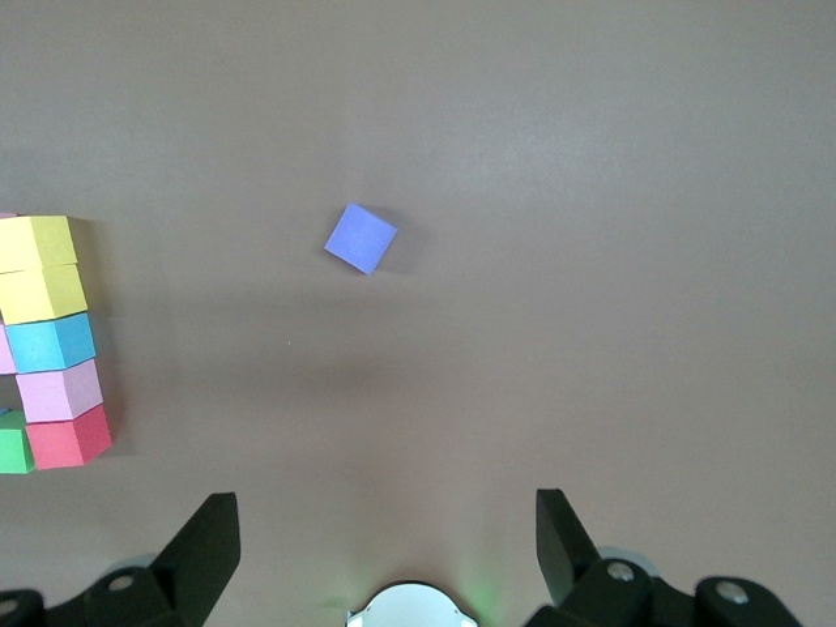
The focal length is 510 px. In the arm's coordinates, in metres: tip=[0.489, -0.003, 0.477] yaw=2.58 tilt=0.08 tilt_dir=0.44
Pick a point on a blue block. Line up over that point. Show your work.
Blue block: at (361, 238)
Spot straight below the gripper: (425, 291)
Offset right in the image ≈ -0.070 m
Offset up in the image ≈ 0.070 m
Image right, in the arm's axes = (cos(yaw), sin(yaw)) = (cos(2.58), sin(2.58)) = (-0.846, 0.533)
Image up, in the arm's axes = (-sin(yaw), cos(yaw)) = (-0.533, -0.846)
Move = offset right × image right + offset up × image up = -0.070 × (-0.846, 0.533) + 0.070 × (-0.533, -0.846) = (0.022, -0.097) m
New position = tip + move = (0.489, -0.003) + (0.022, -0.097) = (0.511, -0.100) m
Length of the move = √(0.022² + (-0.097)²) = 0.099 m
Lined up before moving (within 0.02 m)? 0.099 ≥ 0.02, so no
